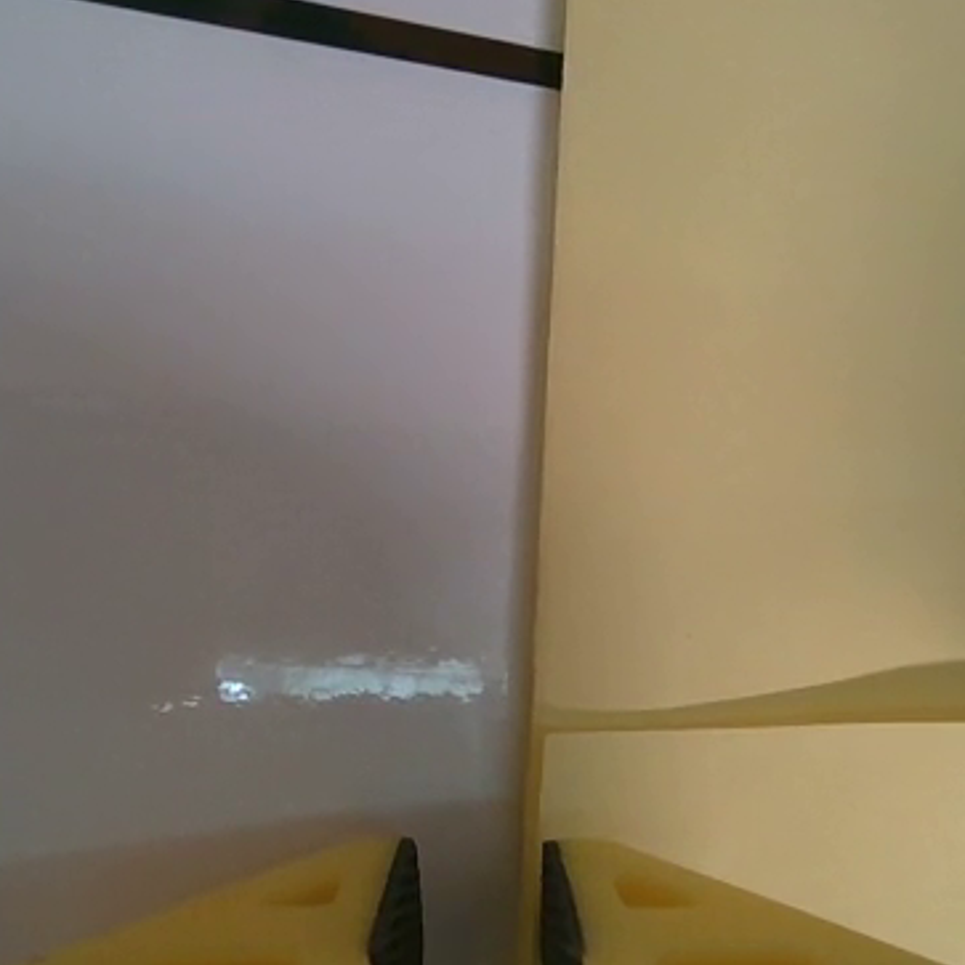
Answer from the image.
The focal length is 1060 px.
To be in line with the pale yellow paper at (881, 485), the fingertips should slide 1.8 inches right.
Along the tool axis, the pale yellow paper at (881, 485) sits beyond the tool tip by 1.5 inches.
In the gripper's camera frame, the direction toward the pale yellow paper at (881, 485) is up.
